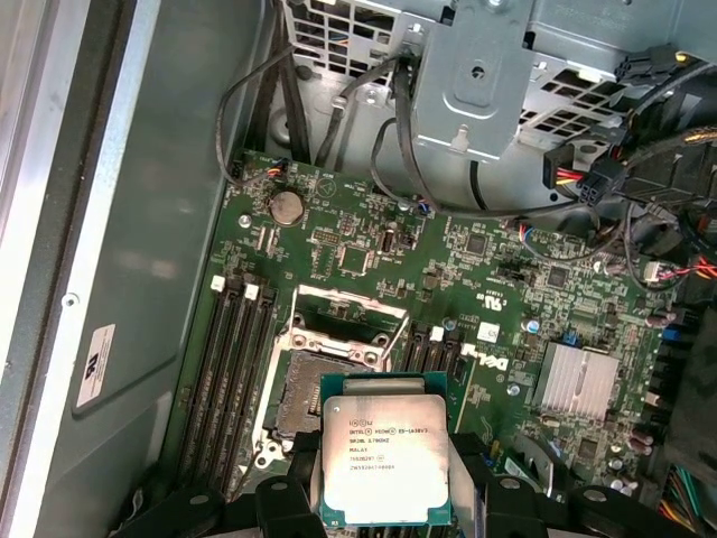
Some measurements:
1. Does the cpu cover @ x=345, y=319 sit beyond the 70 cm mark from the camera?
no
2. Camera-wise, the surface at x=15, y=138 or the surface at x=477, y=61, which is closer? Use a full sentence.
Weighing the surface at x=15, y=138 against the surface at x=477, y=61 for camera distance, the nearer is the surface at x=477, y=61.
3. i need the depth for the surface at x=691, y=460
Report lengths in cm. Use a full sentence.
The image puts the surface at x=691, y=460 at a depth of 25.6 cm.
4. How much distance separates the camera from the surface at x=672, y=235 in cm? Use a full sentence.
In this image, the depth of the surface at x=672, y=235 is roughly 28.8 cm.
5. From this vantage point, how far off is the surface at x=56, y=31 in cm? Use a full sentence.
The camera sees the surface at x=56, y=31 at a depth of 28.7 cm.
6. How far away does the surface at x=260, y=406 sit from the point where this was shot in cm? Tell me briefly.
The scene depth at the surface at x=260, y=406 is 28.1 cm.
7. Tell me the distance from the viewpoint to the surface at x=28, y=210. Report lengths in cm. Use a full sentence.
The camera sees the surface at x=28, y=210 at a depth of 28.8 cm.
